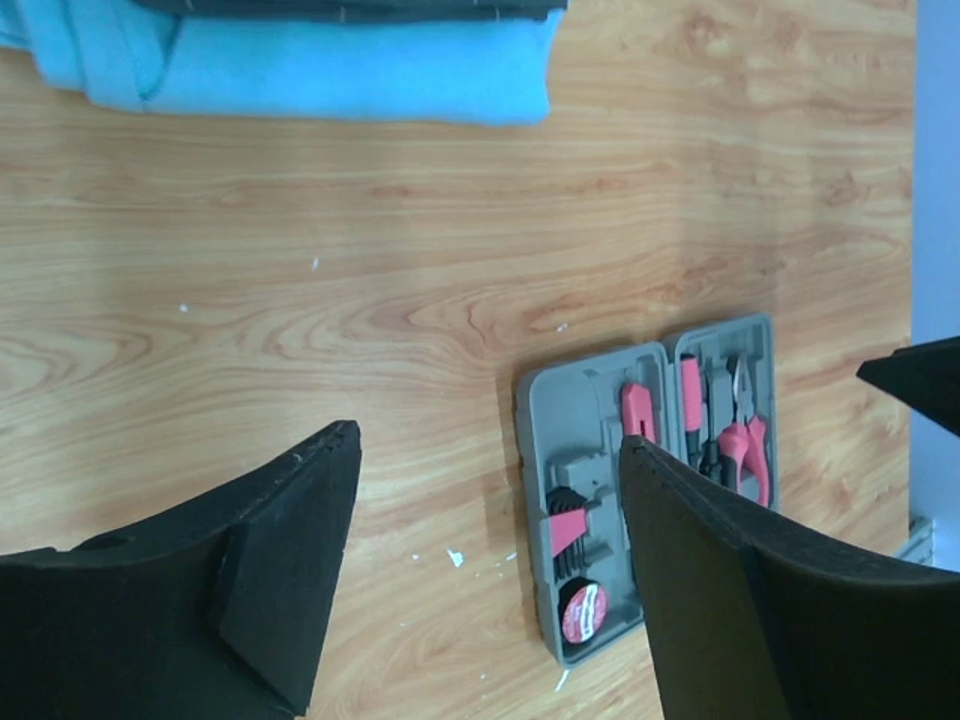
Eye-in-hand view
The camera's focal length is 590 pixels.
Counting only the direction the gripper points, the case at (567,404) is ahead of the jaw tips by 14.9 cm.
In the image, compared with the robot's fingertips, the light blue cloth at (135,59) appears higher.
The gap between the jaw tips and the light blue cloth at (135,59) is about 19.7 cm.
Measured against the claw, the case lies right.
